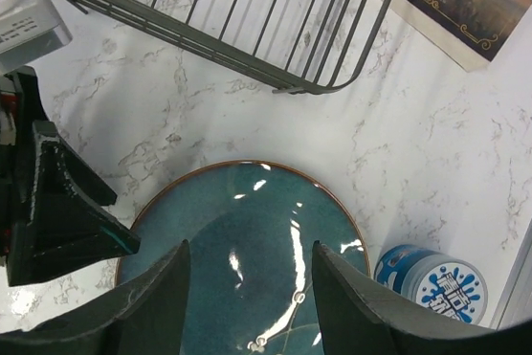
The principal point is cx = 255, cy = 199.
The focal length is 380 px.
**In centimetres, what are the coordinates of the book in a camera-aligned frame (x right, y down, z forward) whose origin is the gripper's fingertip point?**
[19.0, -19.0, 18.1]

